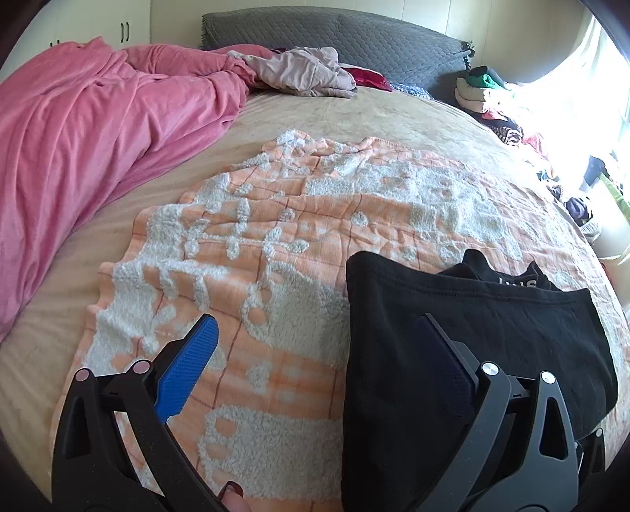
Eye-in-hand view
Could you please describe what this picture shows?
A gripper with black jaws reaches over a bed that holds a patterned peach-and-white blanket, some folded black clothing and a heap of pink bedding.

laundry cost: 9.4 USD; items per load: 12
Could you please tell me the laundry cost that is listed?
9.4 USD

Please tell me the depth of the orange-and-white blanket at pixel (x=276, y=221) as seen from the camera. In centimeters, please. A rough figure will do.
25 cm.

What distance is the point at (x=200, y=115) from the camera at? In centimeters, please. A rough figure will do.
40 cm.

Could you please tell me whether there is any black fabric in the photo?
Yes, there is a piece of black fabric in the photo.

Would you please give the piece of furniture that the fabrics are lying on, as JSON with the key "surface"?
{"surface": "bed"}

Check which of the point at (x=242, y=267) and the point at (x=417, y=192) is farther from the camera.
The point at (x=417, y=192).

